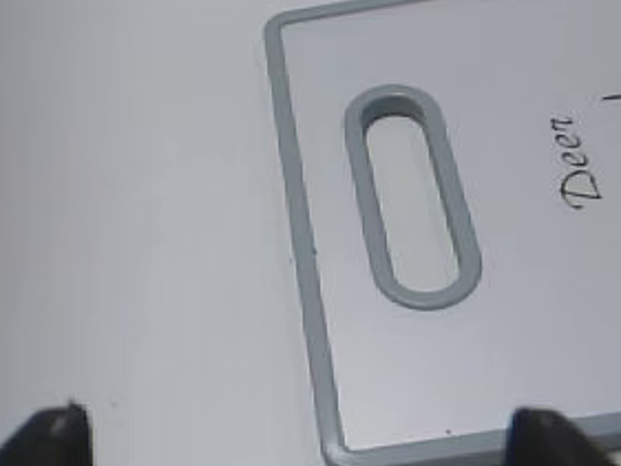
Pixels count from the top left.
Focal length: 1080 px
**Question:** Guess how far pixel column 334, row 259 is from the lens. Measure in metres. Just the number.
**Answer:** 0.399

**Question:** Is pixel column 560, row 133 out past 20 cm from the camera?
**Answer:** yes

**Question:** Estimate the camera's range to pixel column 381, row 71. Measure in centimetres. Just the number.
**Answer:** 45.6

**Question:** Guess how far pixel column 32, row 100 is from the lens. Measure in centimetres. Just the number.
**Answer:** 46.5

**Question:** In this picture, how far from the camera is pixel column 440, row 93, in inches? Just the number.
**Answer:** 17.5

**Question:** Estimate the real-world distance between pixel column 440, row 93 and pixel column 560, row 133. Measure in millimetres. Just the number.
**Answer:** 51

